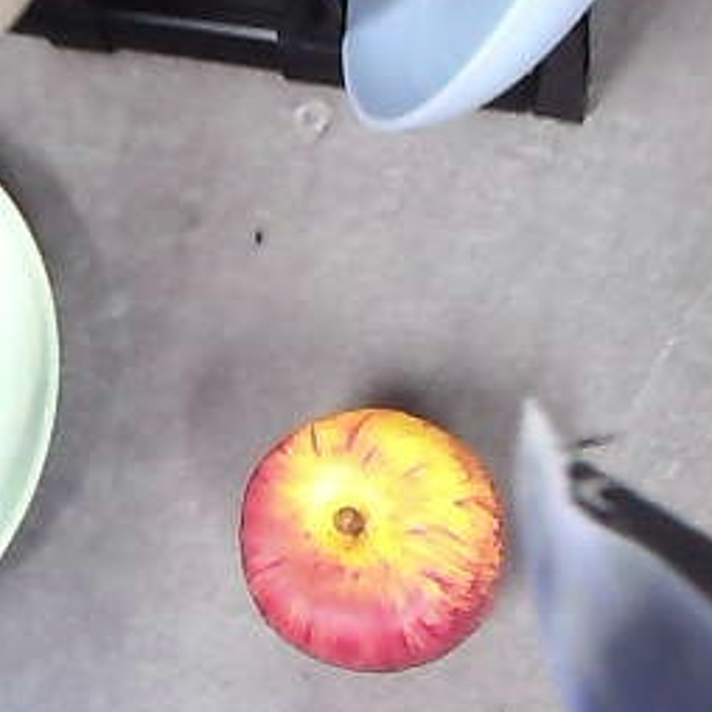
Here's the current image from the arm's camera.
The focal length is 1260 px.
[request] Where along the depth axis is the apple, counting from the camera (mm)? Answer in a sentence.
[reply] It's about 328 mm away.
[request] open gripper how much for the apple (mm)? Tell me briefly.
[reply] Somewhere near 70 mm.
